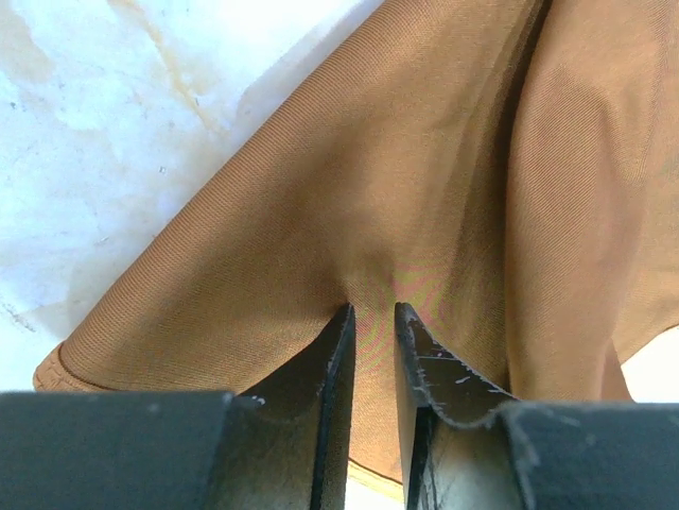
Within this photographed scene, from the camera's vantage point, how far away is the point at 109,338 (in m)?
0.117

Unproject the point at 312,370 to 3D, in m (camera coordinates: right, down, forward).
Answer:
(-0.005, 0.024, 0.095)

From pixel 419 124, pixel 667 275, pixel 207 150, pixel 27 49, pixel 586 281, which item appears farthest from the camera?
pixel 667 275

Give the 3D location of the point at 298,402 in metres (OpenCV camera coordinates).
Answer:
(-0.007, 0.024, 0.077)

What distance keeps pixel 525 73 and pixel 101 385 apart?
15.0 centimetres

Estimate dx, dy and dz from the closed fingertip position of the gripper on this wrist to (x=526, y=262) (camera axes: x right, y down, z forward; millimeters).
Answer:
(61, -16, 23)

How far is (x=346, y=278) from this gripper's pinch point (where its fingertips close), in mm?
16

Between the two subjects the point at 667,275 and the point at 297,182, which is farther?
the point at 667,275

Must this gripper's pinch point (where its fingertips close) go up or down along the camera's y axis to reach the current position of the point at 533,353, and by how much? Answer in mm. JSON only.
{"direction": "down", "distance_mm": 22}

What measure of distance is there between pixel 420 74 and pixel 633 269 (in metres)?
0.177

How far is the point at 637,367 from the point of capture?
29.4 centimetres

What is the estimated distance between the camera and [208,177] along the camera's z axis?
0.113 meters

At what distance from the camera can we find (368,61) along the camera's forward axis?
11.1cm

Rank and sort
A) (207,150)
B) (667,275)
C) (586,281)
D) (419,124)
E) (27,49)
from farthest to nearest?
(667,275), (586,281), (419,124), (207,150), (27,49)

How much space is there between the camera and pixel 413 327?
0.402 ft

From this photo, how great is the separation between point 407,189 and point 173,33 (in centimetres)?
7.4

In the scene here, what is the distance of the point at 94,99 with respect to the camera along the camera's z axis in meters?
0.095

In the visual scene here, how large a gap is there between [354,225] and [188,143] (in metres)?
0.051

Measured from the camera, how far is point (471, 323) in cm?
18.1

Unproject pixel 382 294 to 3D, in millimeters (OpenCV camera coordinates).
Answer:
(15, 13, 154)

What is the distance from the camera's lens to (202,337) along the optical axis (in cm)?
13.0

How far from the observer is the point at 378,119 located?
122mm

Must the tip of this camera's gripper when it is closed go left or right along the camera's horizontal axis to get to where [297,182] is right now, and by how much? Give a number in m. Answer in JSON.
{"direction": "left", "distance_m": 0.022}

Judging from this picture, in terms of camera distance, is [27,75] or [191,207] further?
[191,207]

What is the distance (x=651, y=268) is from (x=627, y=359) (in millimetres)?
66

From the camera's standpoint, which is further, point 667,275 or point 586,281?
point 667,275

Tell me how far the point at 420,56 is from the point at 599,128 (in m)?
0.088
